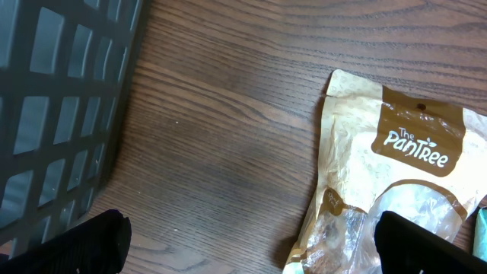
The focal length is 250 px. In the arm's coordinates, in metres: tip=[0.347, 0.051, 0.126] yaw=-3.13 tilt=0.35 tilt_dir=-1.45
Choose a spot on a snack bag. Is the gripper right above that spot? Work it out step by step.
Snack bag: at (388, 175)
Where the gripper would land: (249, 159)
Error right in the image ≈ 0.114 m
Error up in the image ≈ -0.006 m
Image right, in the arm's axes = (cos(yaw), sin(yaw)) = (cos(-3.13), sin(-3.13)) = (-1.000, -0.012)
Image up, in the arm's axes = (-sin(yaw), cos(yaw)) = (0.012, -1.000)
Move = error right × image right + error up × image up = 0.114 × (-1.000, -0.012) + (-0.006) × (0.012, -1.000) = (-0.114, 0.005) m
New position = tip + move = (0.347, 0.051) + (-0.114, 0.005) = (0.233, 0.056) m
Length of the move = √((-0.114)² + 0.005²) = 0.114 m
Lined up (within 0.02 m)? 0.114 ≥ 0.02, so no
